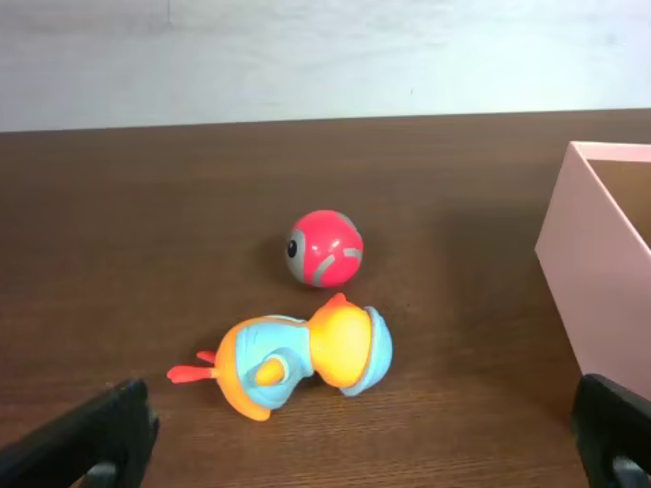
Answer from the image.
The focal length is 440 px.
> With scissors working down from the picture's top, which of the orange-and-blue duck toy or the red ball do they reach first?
The red ball
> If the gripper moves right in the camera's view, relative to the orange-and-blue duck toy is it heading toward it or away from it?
Away from it
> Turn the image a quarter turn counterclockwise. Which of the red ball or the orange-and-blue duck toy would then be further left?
The red ball
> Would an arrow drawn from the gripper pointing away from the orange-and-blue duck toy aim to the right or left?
Right
